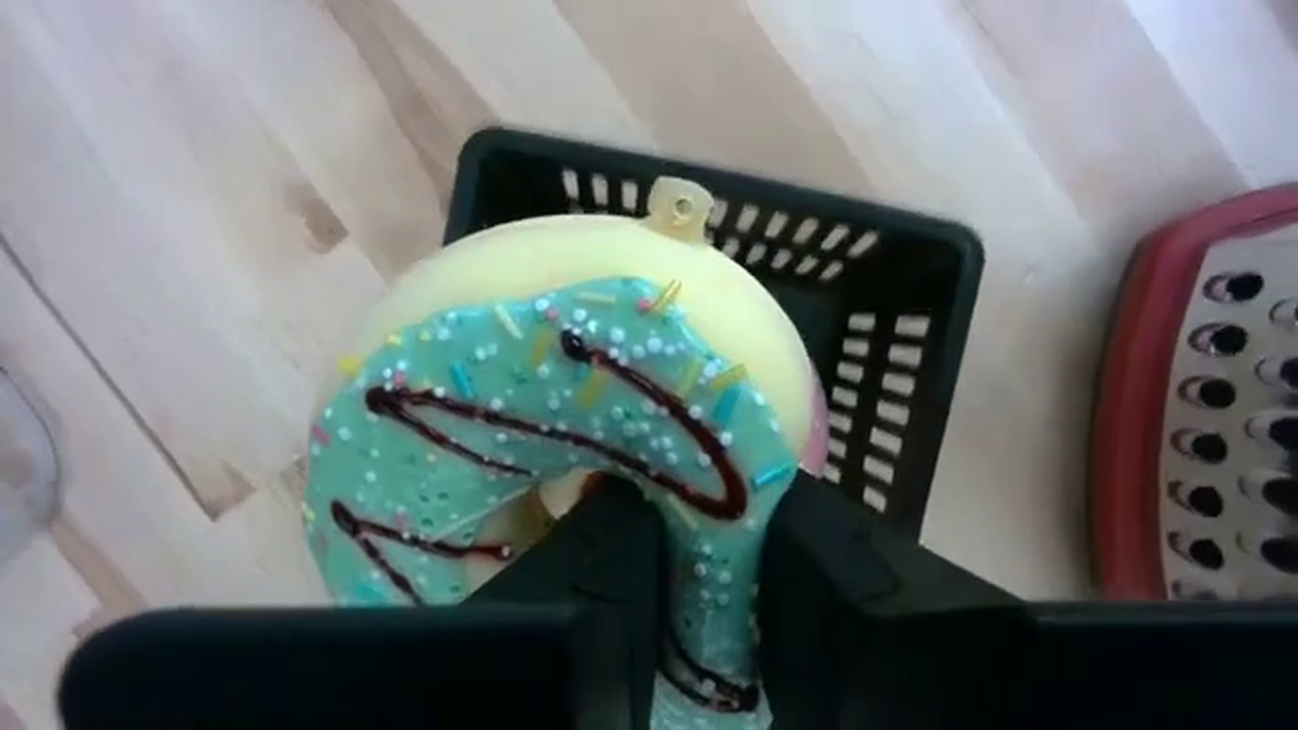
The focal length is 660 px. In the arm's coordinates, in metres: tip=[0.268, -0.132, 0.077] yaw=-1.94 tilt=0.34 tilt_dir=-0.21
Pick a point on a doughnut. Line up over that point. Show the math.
Doughnut: pixel (574, 351)
Going straight down, the gripper lands at: (710, 470)
Gap right in the picture ≈ -0.016 m
Gap up in the picture ≈ 0.020 m
Picture right, in the arm's axes = (cos(yaw), sin(yaw)) = (cos(-1.94), sin(-1.94)) = (-0.361, -0.933)
Picture up, in the arm's axes = (-sin(yaw), cos(yaw)) = (0.933, -0.361)
Move = gap right × picture right + gap up × picture up = -0.016 × (-0.361, -0.933) + 0.020 × (0.933, -0.361) = (0.024, 0.008) m
New position = tip + move = (0.268, -0.132) + (0.024, 0.008) = (0.292, -0.124) m
Length of the move = √(0.024² + 0.008²) = 0.025 m
Lined up before moving (within 0.02 m)? 0.025 ≥ 0.02, so no
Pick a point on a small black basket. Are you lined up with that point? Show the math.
Small black basket: pixel (867, 266)
Going straight down, the gripper lands at: (710, 470)
Gap right in the picture ≈ 0.042 m
Gap up in the picture ≈ 0.041 m
Picture right, in the arm's axes = (cos(yaw), sin(yaw)) = (cos(-1.94), sin(-1.94)) = (-0.361, -0.933)
Picture up, in the arm's axes = (-sin(yaw), cos(yaw)) = (0.933, -0.361)
Move = gap right × picture right + gap up × picture up = 0.042 × (-0.361, -0.933) + 0.041 × (0.933, -0.361) = (0.023, -0.054) m
New position = tip + move = (0.268, -0.132) + (0.023, -0.054) = (0.291, -0.186) m
Length of the move = √(0.023² + (-0.054)²) = 0.059 m
Lined up (within 0.02 m)? 0.059 ≥ 0.02, so no
